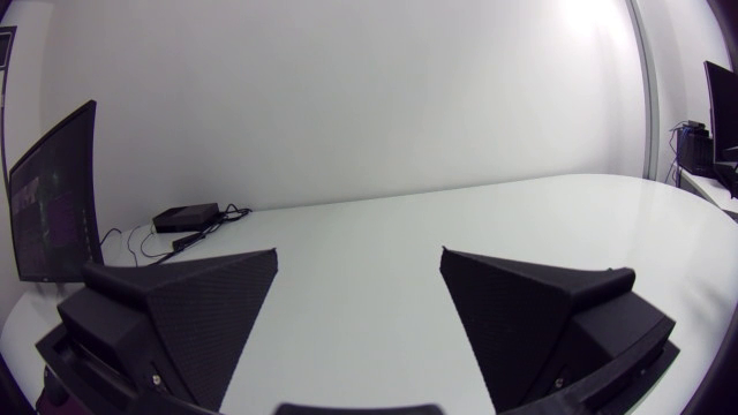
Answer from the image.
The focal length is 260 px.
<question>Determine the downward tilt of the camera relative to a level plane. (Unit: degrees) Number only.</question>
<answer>20</answer>
